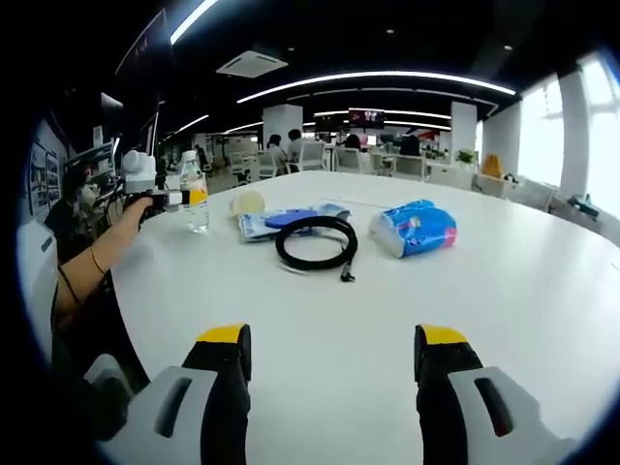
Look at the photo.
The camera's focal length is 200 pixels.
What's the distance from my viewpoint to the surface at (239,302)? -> 20.7 centimetres
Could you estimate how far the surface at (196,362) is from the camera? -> 6.1 centimetres
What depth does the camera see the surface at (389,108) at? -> 457.2 centimetres
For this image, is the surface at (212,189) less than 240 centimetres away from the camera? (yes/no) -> no
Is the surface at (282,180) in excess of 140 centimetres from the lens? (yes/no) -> no
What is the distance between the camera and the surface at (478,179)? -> 266.6 centimetres
